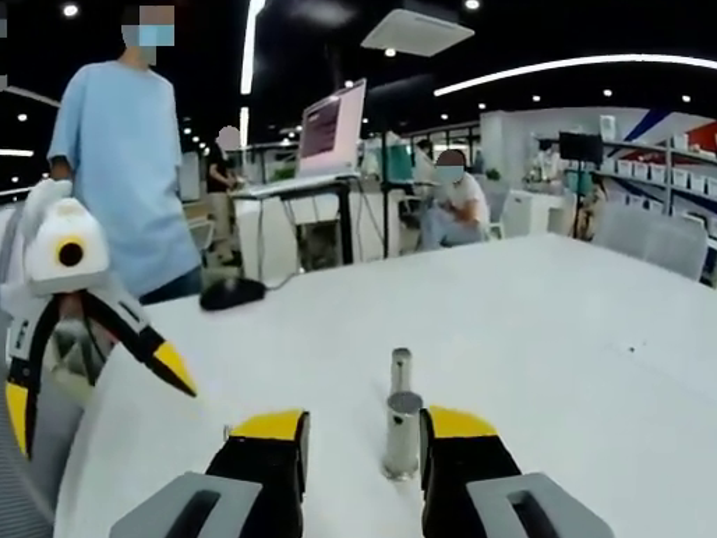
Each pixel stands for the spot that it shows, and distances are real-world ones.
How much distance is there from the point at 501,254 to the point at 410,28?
2.790 m

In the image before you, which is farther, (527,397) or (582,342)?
(582,342)

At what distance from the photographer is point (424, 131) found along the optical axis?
537.7cm

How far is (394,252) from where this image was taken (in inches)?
88.46

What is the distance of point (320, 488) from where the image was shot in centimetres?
14.6

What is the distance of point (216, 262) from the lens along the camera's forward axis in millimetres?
3143

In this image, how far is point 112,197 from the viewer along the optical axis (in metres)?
0.467

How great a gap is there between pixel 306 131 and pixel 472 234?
1640mm

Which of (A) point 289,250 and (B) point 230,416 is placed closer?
(B) point 230,416

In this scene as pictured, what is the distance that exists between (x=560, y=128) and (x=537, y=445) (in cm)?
573.5

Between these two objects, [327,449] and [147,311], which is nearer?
[327,449]

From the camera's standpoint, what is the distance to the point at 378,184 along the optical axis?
6.812 ft

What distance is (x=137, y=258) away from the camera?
54.7 centimetres

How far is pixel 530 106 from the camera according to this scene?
419.7 cm

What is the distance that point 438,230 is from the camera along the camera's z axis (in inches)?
84.35

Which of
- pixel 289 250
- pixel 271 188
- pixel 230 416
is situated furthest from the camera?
pixel 289 250

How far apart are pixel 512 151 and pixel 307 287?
221.46 inches

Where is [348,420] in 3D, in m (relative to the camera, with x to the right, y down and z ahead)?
(-0.008, 0.117, 0.207)

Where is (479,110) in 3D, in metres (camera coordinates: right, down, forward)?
(2.348, -3.108, 4.836)

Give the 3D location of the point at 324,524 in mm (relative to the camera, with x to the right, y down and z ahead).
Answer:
(-19, 145, 120)

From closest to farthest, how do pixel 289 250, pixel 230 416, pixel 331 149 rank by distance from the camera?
pixel 230 416 → pixel 331 149 → pixel 289 250

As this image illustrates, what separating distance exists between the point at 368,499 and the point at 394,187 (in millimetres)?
1841

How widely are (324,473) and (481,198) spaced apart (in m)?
2.290
